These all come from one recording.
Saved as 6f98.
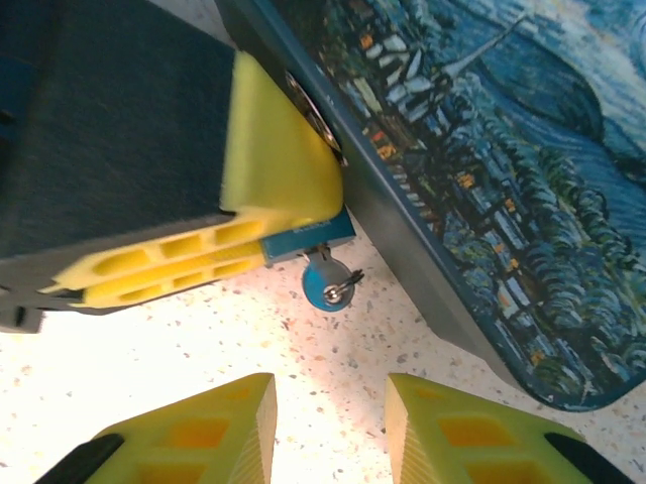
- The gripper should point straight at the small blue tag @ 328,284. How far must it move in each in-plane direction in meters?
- Centering the claw on the small blue tag @ 328,284 means moving it 0.000 m to the left and 0.018 m up.
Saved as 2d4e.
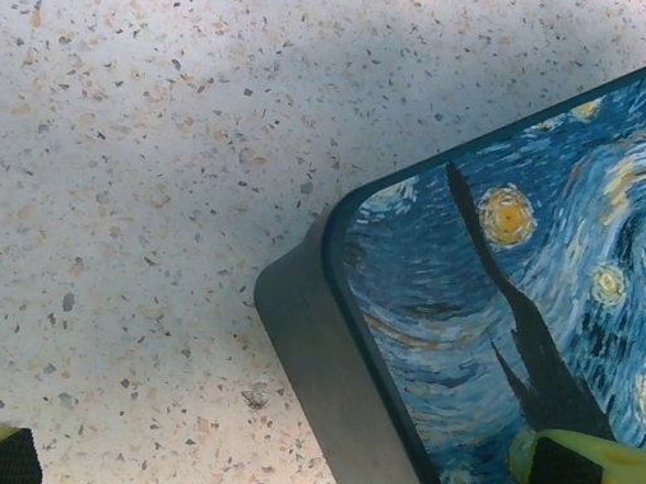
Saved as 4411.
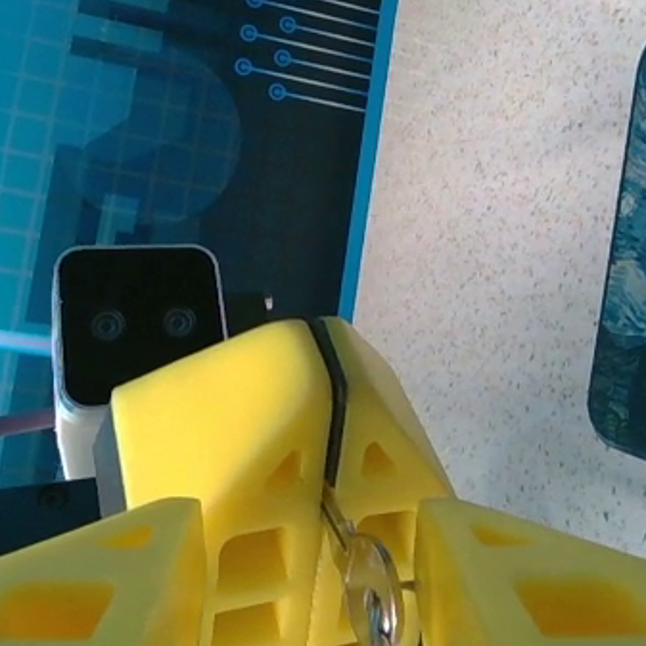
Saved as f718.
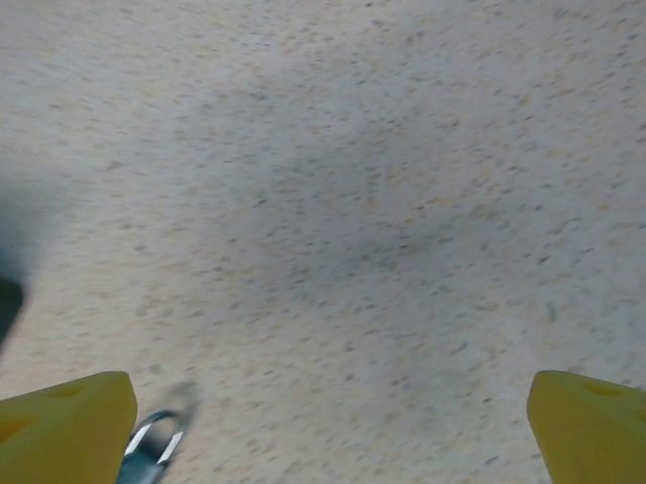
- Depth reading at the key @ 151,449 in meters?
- Seen from the camera, the key @ 151,449 lies at a depth of 0.186 m.
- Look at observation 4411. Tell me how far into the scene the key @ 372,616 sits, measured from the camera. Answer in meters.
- The distance from the camera to the key @ 372,616 is 0.101 m.
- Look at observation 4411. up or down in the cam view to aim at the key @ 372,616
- Pointing the TCP at the key @ 372,616 means moving it in the image down.
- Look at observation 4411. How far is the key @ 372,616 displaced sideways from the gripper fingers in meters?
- The left-right offset of the key @ 372,616 with respect to the end effector is 0.009 m to the right.
